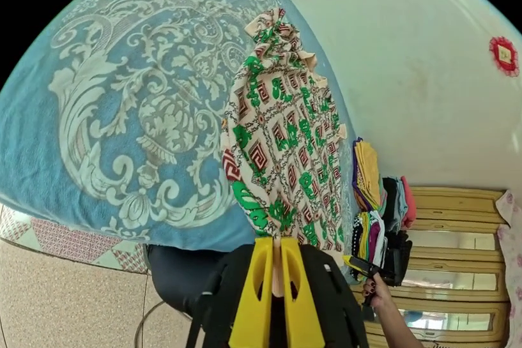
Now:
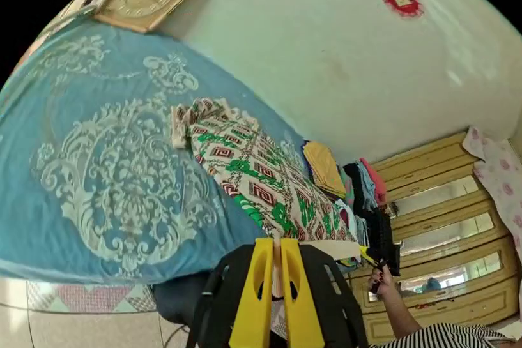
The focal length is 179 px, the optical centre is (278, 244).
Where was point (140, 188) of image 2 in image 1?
[196, 92]
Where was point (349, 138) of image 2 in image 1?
[399, 152]
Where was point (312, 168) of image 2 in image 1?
[359, 169]
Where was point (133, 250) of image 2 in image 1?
[150, 191]
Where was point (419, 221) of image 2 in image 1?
[431, 258]
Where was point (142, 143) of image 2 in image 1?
[219, 42]
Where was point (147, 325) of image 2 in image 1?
[130, 288]
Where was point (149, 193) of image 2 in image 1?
[207, 107]
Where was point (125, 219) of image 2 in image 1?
[153, 128]
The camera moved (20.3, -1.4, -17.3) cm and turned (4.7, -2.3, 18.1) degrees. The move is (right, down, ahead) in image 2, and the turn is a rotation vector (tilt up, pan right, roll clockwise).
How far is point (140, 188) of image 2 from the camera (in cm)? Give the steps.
Same point in image 1: (196, 92)
Lens distortion: too large to triangulate
Depth by eye ≈ 40.3 cm
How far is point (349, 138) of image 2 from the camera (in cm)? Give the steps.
Same point in image 1: (399, 152)
Lens distortion: too large to triangulate
Depth by eye ≈ 173.0 cm
